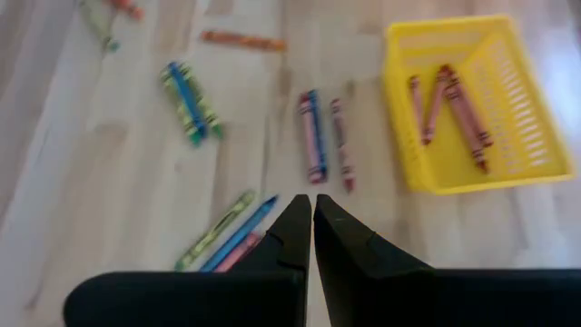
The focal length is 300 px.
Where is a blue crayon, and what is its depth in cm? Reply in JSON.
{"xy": [184, 90], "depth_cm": 29.0}
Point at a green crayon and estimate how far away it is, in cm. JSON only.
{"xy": [245, 200], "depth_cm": 26.0}
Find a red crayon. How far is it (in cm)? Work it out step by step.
Pixel: (348, 172)
Edges: (335, 99), (351, 191)
Apparent size = sqrt((351 - 335)**2 + (191 - 99)**2) = 93 px
Physical size ~ 9.0 cm
Distance from the camera = focal length * physical size / apparent size = 300 * 9.0 / 93 = 29.0 cm
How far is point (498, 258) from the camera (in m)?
0.249
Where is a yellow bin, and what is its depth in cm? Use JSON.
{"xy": [473, 44], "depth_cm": 27.9}
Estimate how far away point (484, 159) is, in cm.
26.7
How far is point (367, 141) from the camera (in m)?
0.282
